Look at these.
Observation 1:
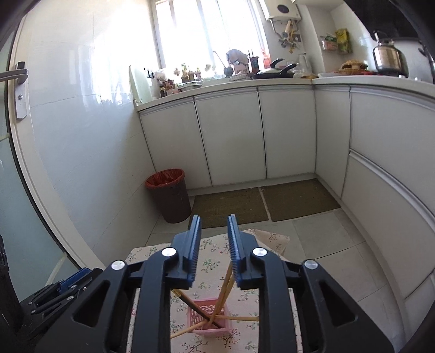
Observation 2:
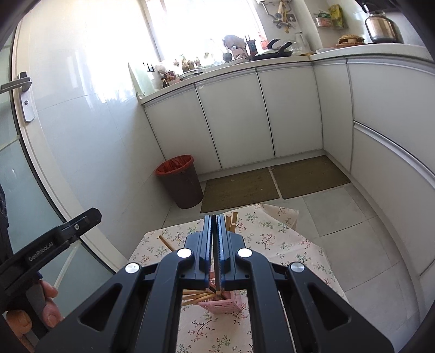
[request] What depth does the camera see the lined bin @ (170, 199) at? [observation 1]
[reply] 98.1 cm.
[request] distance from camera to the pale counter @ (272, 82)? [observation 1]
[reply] 85.9 cm.
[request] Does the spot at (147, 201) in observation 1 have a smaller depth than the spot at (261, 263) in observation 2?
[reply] Nope.
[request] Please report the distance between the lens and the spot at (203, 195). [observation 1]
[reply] 131.1 cm.
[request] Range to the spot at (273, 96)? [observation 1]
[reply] 91.0 cm.
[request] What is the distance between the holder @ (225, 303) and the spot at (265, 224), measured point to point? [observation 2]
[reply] 28.3 cm.
